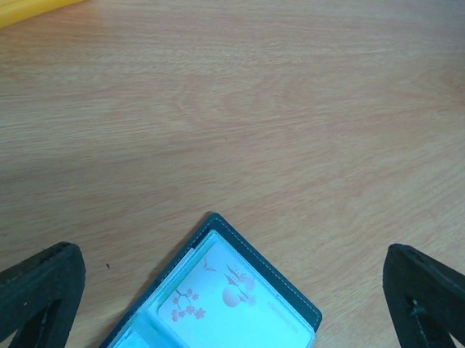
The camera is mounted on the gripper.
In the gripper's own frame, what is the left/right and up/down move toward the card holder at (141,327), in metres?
left 0.049 metres, then down 0.087 metres
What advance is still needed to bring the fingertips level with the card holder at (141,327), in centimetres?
3.8 centimetres
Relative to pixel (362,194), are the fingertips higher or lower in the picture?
lower
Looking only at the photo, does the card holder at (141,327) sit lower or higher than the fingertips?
lower
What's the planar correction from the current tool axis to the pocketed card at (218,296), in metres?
left 0.009 metres, then down 0.090 metres
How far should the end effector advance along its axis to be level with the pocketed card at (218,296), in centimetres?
6.2 centimetres
